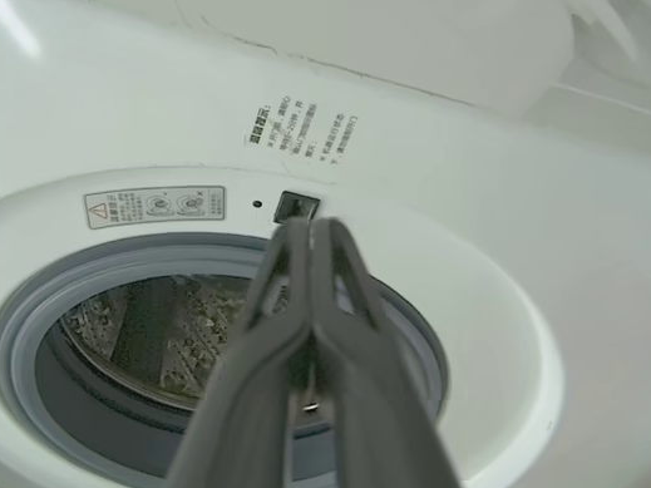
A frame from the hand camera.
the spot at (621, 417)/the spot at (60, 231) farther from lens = The spot at (621, 417)
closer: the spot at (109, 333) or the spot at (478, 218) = The spot at (478, 218)
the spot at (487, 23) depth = 0.391 metres
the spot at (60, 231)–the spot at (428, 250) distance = 0.220 metres
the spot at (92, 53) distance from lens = 0.266 metres
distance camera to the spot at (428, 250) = 0.378 metres
